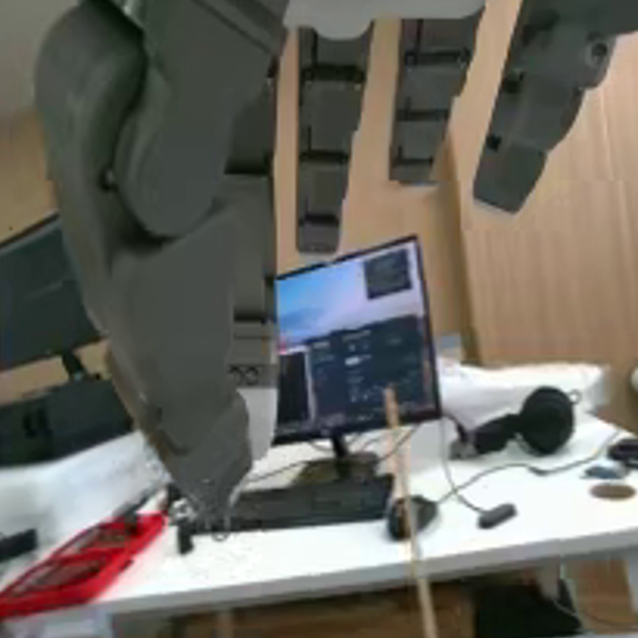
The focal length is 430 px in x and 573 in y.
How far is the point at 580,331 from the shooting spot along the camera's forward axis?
2280 mm

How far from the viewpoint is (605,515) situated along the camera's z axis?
61.7 centimetres

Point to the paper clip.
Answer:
[222,536]

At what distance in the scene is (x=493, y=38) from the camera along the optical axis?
2.409 meters

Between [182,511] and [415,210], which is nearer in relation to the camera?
[182,511]

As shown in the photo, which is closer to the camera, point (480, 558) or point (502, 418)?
point (480, 558)

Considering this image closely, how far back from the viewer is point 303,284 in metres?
1.074

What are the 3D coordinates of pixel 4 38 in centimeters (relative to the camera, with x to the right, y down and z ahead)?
(-212.5, -142.8, 287.1)

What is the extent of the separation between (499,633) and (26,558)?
104.0 centimetres

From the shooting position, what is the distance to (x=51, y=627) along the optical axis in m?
0.377

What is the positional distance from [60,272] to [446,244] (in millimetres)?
2119

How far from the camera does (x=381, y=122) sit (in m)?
2.765

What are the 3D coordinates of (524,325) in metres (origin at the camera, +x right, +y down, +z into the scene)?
(1.118, 0.026, 2.321)

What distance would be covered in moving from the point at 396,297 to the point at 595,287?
1.824 metres

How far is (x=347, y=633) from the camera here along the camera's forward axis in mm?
1695

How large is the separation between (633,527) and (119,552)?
0.861m

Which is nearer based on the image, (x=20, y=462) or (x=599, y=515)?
(x=599, y=515)

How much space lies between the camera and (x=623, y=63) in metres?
2.315
